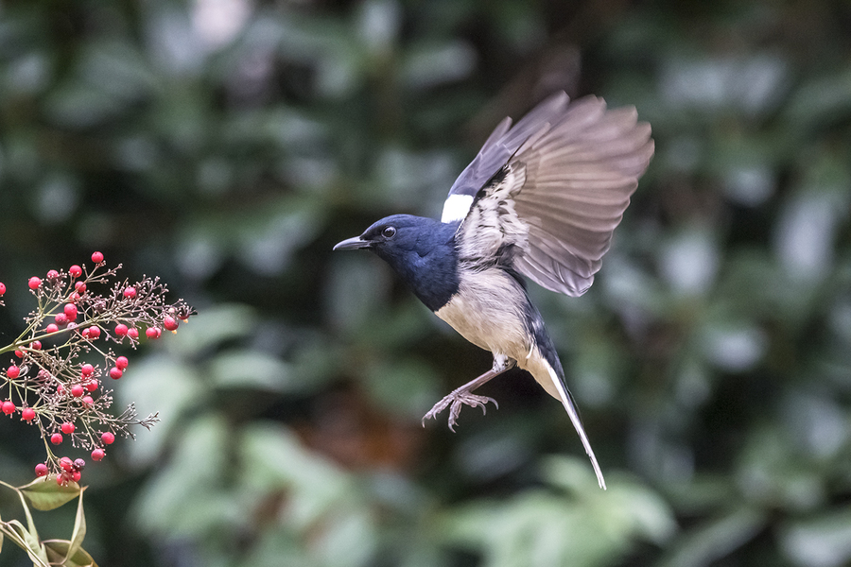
> Need depth of the point at (32, 388) from the camera.
477 mm
> Need depth of the point at (543, 237) from the camera.
546 mm
> Need depth of the bird at (521, 236) from the camera.
532 mm
> Need depth of the point at (598, 197) from the camera.
539 mm
